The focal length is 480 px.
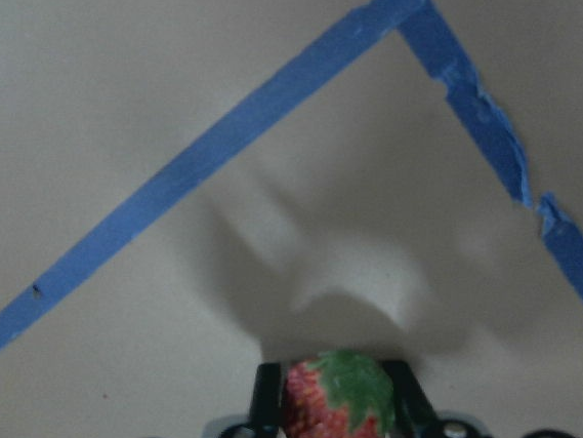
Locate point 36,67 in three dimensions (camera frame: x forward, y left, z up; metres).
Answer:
(0.128, 0.068, 0.040)

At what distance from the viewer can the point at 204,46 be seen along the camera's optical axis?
12.1 centimetres

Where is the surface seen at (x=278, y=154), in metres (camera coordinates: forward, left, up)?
(0.128, 0.004, 0.017)

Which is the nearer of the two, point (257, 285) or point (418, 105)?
point (418, 105)

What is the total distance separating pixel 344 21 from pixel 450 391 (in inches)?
4.47

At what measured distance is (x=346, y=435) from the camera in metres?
0.13

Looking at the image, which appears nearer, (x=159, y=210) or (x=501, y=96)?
(x=501, y=96)

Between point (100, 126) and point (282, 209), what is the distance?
0.179 ft

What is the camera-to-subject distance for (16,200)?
0.467 feet

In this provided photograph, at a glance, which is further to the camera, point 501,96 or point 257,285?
point 257,285

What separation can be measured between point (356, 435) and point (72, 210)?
0.10 metres

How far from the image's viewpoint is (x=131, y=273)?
147 mm

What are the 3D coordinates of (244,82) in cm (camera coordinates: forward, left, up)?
(12.3, 1.2, 3.5)

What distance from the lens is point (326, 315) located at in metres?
0.14

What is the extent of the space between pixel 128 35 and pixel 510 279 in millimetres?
122

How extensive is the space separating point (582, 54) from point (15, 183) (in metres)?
0.15

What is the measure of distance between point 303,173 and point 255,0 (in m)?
0.04

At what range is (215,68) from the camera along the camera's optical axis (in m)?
0.12

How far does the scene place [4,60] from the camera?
0.419 feet

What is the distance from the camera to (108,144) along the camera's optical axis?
5.23 inches

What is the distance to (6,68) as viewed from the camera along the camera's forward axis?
0.421 ft
